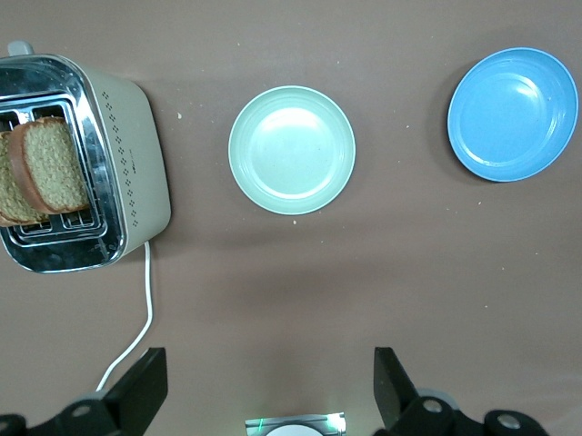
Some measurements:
Query: What depth does the camera see the blue plate at (515, 113) at?
A) 547 mm
B) 347 mm
Result: A
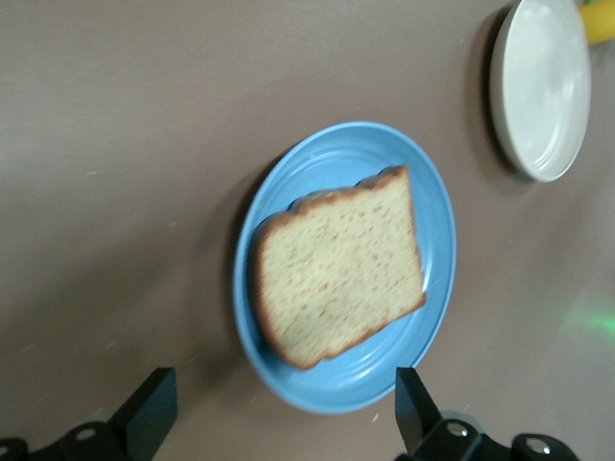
Query: What depth does the camera see the blue plate at (336, 153) at?
A) 93 mm
B) 153 mm
C) 254 mm
Result: C
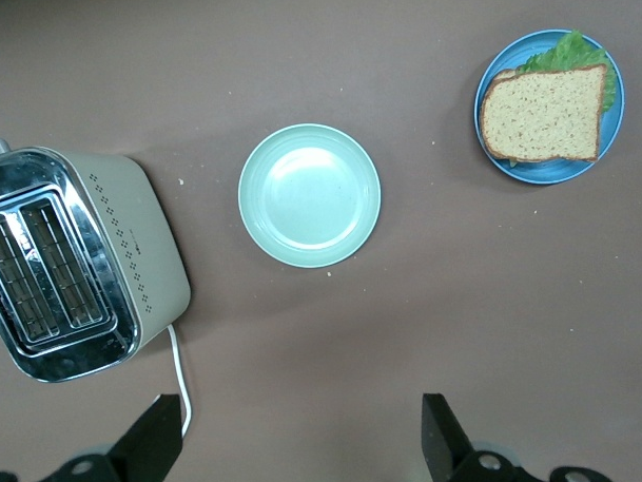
Query: What depth does the camera see the sandwich at (544, 113) at?
A) 2587 mm
B) 877 mm
C) 511 mm
D) 1507 mm
Result: C
